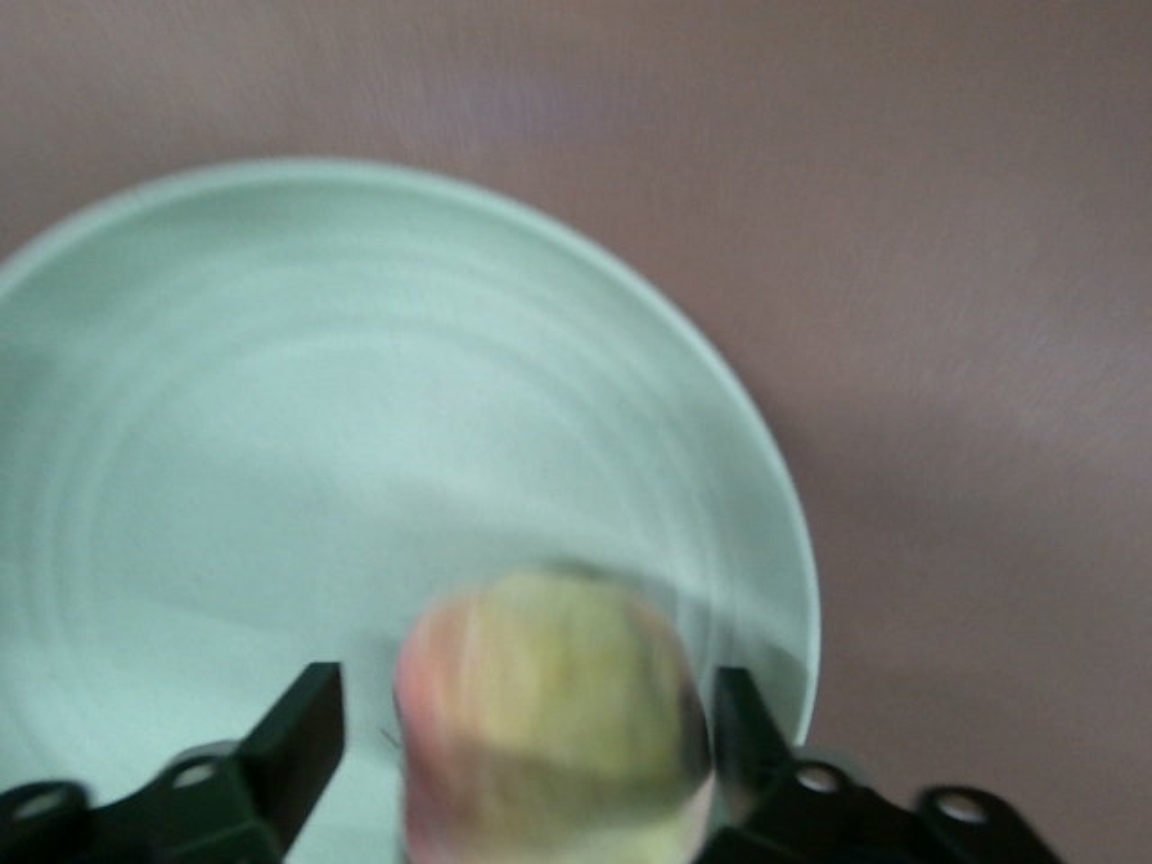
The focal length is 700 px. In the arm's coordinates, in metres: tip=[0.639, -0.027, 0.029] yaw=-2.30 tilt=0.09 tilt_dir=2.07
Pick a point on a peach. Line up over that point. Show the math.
Peach: pixel (549, 720)
Spot straight below the gripper: (534, 688)
Gap right in the picture ≈ 0.006 m
Gap up in the picture ≈ 0.011 m (as if seen from straight overhead; perspective puts the point's pixel below the landing spot)
Picture right, in the arm's axes = (cos(yaw), sin(yaw)) = (cos(-2.30), sin(-2.30)) = (-0.666, -0.746)
Picture up, in the arm's axes = (-sin(yaw), cos(yaw)) = (0.746, -0.666)
Move = gap right × picture right + gap up × picture up = 0.006 × (-0.666, -0.746) + 0.011 × (0.746, -0.666) = (0.004, -0.012) m
Target = tip + move = (0.639, -0.027) + (0.004, -0.012) = (0.643, -0.039) m
Length of the move = √(0.004² + (-0.012)²) = 0.013 m
Already lined up (within 0.02 m)? 0.013 < 0.02, so yes
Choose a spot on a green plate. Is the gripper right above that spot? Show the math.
Green plate: pixel (360, 414)
Spot straight below the gripper: (534, 688)
Gap right in the picture ≈ -0.045 m
Gap up in the picture ≈ 0.061 m
Picture right, in the arm's axes = (cos(yaw), sin(yaw)) = (cos(-2.30), sin(-2.30)) = (-0.666, -0.746)
Picture up, in the arm's axes = (-sin(yaw), cos(yaw)) = (0.746, -0.666)
Move = gap right × picture right + gap up × picture up = -0.045 × (-0.666, -0.746) + 0.061 × (0.746, -0.666) = (0.075, -0.007) m
Target = tip + move = (0.639, -0.027) + (0.075, -0.007) = (0.714, -0.034) m
Length of the move = √(0.075² + (-0.007)²) = 0.075 m
Lined up (within 0.02 m)? 0.075 ≥ 0.02, so no
